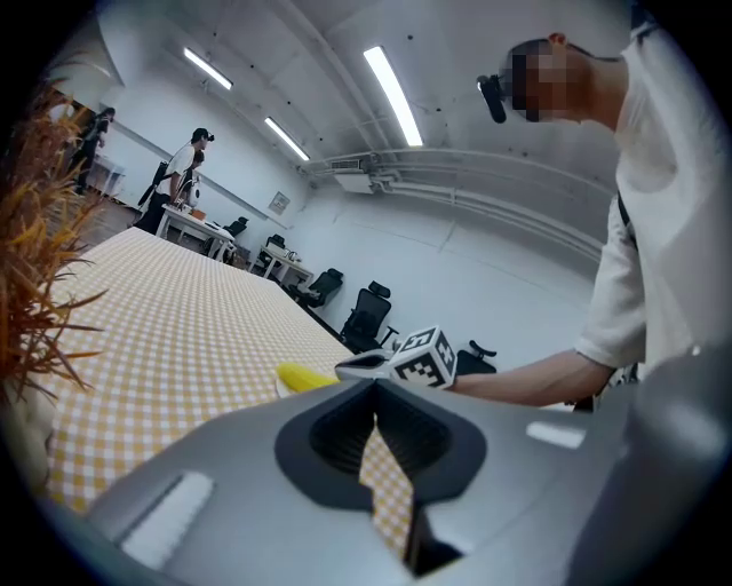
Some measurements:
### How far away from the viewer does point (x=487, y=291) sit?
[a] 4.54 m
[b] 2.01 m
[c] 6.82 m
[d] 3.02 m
b

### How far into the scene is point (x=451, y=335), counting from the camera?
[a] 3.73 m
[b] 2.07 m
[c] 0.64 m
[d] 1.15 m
b

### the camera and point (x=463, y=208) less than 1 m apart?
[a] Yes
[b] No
b

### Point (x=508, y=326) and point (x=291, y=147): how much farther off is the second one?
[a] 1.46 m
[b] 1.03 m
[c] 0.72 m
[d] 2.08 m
a

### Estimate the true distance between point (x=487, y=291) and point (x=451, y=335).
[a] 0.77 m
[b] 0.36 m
a

